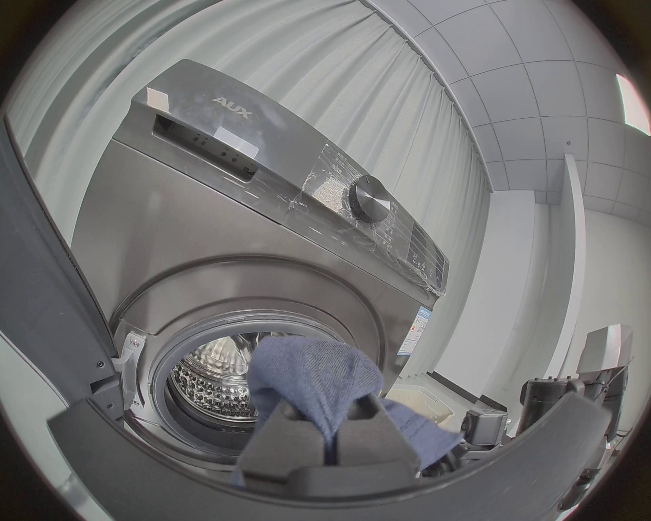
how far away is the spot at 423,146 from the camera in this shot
The depth is 41.8 in.
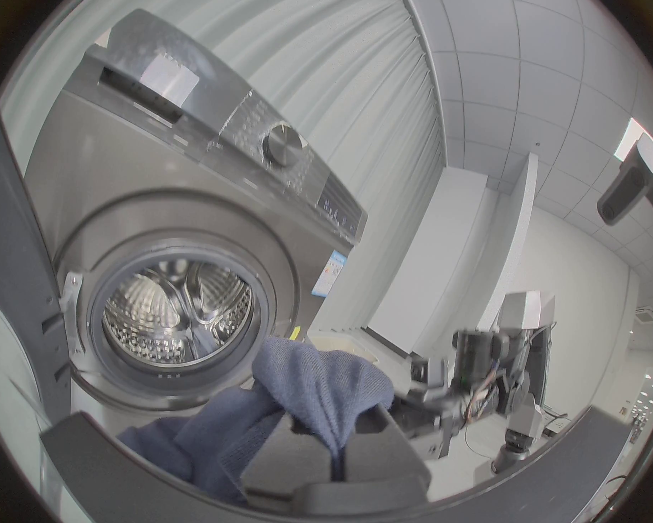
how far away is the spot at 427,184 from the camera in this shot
The depth is 84.4 in.
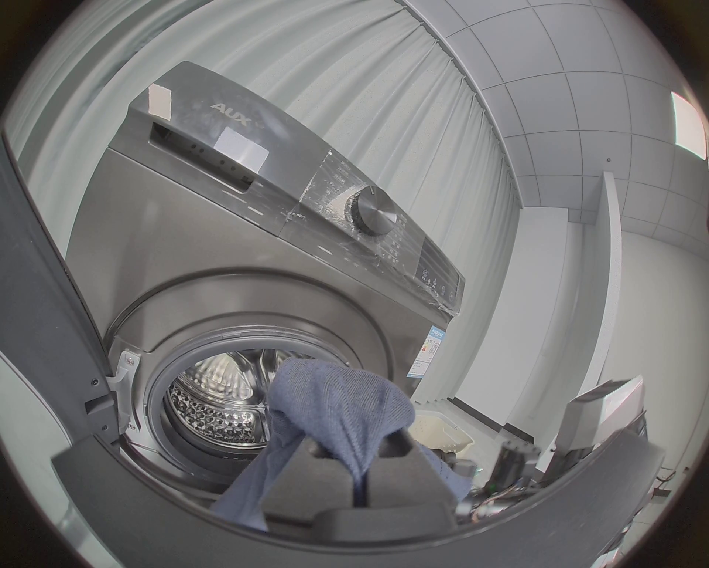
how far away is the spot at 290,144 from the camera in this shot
The depth is 6.3 in.
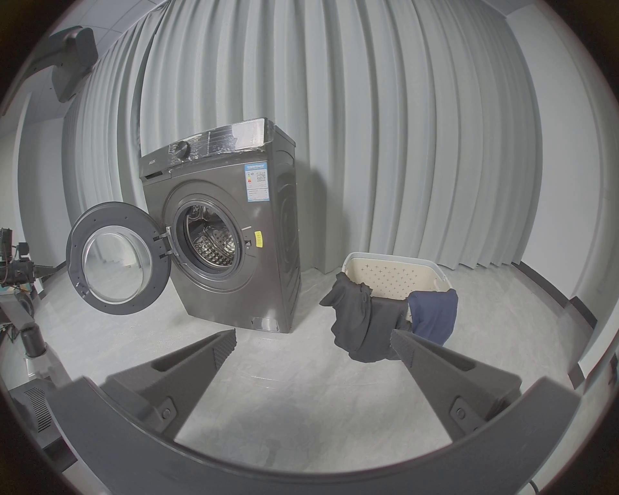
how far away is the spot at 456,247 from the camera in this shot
The depth is 41.0 in.
